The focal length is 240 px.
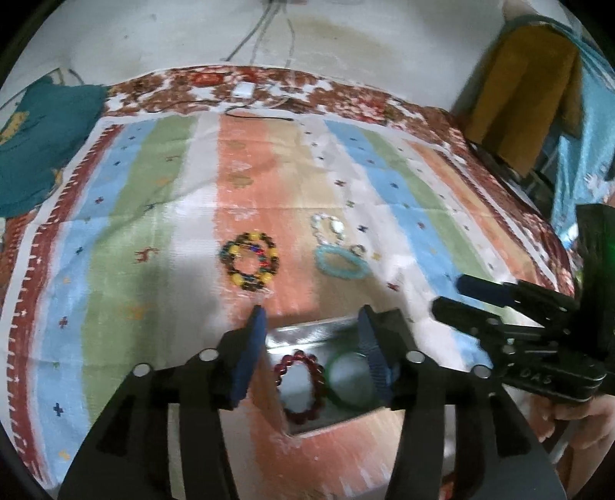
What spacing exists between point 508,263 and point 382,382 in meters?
0.651

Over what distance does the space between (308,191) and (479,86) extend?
4.355ft

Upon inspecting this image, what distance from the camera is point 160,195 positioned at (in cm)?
31.8

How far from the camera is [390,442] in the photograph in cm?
18.4

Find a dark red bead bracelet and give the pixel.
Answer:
[302,387]

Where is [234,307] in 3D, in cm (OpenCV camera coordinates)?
(-8.6, 6.0, 25.1)

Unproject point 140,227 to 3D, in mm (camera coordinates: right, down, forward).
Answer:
(-241, -38, 267)

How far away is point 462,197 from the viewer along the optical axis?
62.3 cm

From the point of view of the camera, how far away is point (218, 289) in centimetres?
25.9

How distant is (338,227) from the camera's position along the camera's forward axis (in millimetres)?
374

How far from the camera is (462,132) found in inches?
37.74

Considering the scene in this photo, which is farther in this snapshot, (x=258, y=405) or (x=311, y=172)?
(x=311, y=172)

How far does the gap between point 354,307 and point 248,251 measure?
15.6cm

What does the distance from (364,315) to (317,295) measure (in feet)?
0.611

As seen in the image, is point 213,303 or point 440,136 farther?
point 440,136

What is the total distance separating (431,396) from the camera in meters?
0.053

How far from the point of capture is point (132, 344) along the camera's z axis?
7.25 inches

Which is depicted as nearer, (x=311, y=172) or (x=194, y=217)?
(x=194, y=217)
